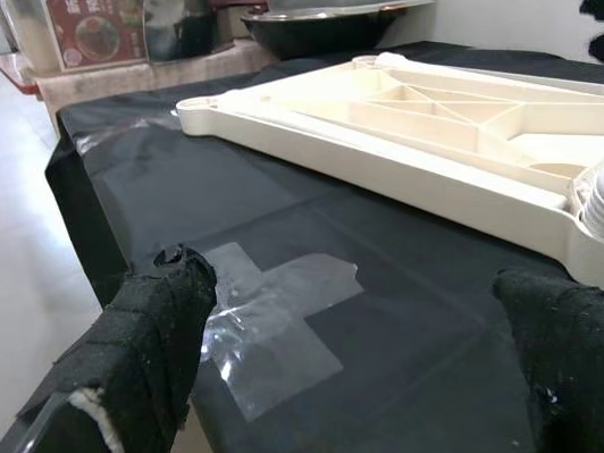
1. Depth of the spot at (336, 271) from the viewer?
~300 millimetres
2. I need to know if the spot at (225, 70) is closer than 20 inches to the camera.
No
